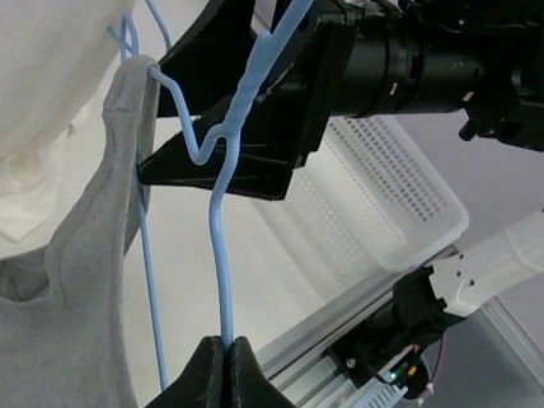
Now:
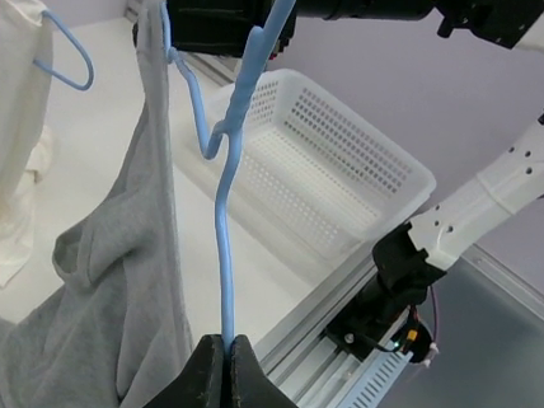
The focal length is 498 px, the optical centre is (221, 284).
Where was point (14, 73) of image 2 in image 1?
[84, 34]
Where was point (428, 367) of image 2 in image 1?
[420, 406]
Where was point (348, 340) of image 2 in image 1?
[350, 364]
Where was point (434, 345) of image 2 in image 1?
[430, 385]
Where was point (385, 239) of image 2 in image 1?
[407, 278]
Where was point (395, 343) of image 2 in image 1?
[393, 375]
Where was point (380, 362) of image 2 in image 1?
[375, 393]
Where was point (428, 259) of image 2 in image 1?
[447, 309]
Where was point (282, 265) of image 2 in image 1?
[299, 273]
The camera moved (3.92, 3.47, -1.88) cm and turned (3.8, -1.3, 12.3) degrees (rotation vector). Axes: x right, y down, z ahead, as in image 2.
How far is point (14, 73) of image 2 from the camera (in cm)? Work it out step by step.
Match in image 1: (84, 34)
Lens distortion: small
Without the rotation = (84, 34) rotated by (-3.8, 1.3, -12.3) degrees = (55, 107)
Shift in x = 55 - 14 = 41 px
Pixels from centre = 55 - 221 = -166 px
Depth = (focal length × move right - pixels from centre × move ahead) / shift = (498 × 3.92 - (-166) × (-1.88)) / 41 = (1952.16 - 312.08) / 41 = 1640.08 / 41 = 40.0 cm
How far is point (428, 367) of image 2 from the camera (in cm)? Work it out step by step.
Match in image 1: (420, 406)
Lens distortion: small
Without the rotation = (420, 406) rotated by (-3.8, 1.3, -12.3) degrees = (462, 395)
Shift in x = 462 - 428 = 34 px
Pixels from centre = 462 - 221 = 241 px
Depth = (focal length × move right - pixels from centre × move ahead) / shift = (498 × 3.92 - 241 × (-1.88)) / 34 = (1952.16 - (-453.08)) / 34 = 2405.24 / 34 = 70.7 cm
